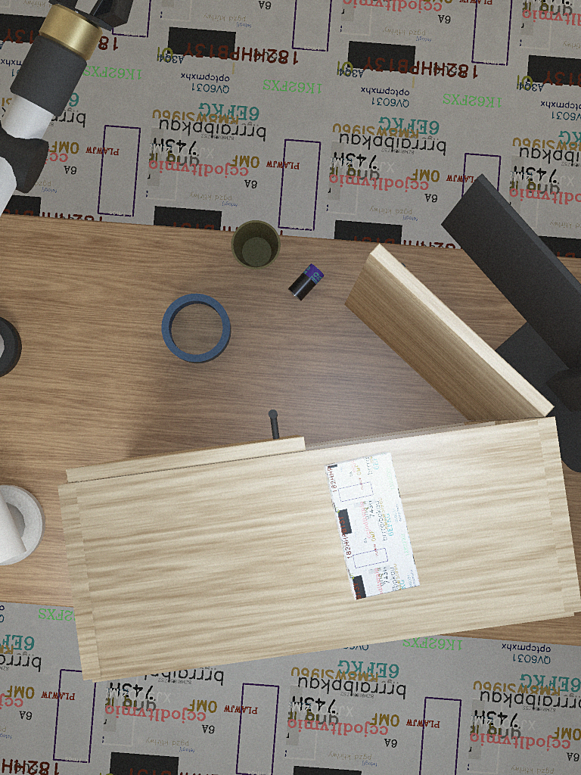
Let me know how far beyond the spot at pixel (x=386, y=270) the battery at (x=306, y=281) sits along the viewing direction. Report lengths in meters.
~0.56m
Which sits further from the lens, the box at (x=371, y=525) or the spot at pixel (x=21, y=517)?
The spot at pixel (x=21, y=517)
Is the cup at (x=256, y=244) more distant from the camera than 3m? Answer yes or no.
No
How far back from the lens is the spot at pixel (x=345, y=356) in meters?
~2.04m
